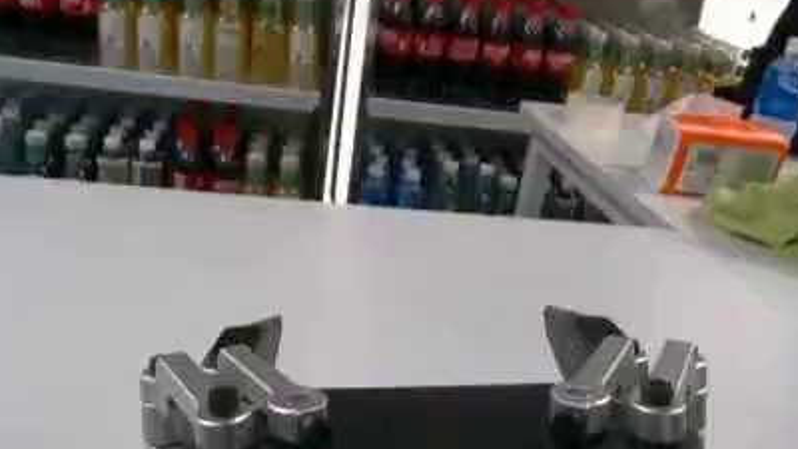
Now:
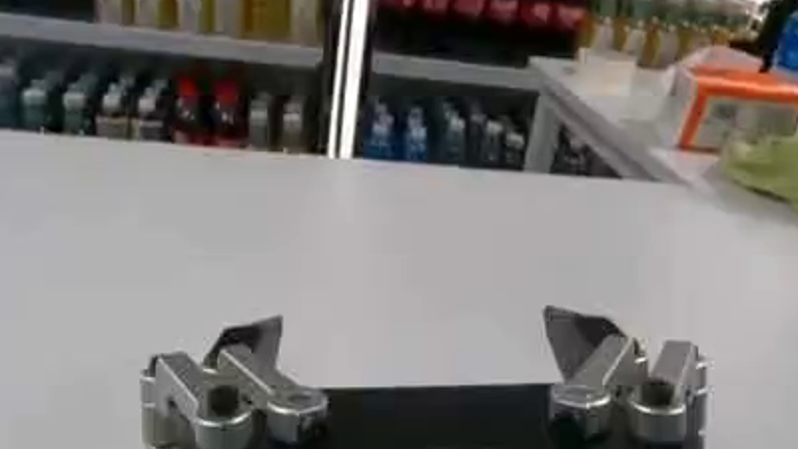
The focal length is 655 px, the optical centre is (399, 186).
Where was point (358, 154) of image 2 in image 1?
[353, 197]
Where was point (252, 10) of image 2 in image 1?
[251, 56]
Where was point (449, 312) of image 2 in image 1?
[441, 354]
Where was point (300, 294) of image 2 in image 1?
[299, 337]
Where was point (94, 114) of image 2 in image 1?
[95, 155]
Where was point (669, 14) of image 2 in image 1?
[656, 61]
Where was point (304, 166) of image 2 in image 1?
[299, 210]
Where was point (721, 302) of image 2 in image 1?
[701, 344]
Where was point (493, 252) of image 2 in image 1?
[483, 296]
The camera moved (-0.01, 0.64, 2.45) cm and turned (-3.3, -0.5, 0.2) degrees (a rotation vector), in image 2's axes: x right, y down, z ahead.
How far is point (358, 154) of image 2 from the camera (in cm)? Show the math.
Match in image 1: (353, 197)
Lens distortion: small
With the camera's turn undone = (353, 197) rotated by (3.3, 0.5, -0.2) degrees = (359, 159)
Parallax in y = 159 - 154 = 5 px, too small to triangulate
Depth by eye ~ 128.6 cm
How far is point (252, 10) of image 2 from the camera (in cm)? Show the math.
Match in image 1: (251, 56)
Lens distortion: small
With the camera's turn undone = (251, 56) rotated by (3.3, 0.5, -0.2) degrees = (255, 17)
Parallax in y = 17 - 10 = 7 px, too small to triangulate
Depth by eye ~ 124.8 cm
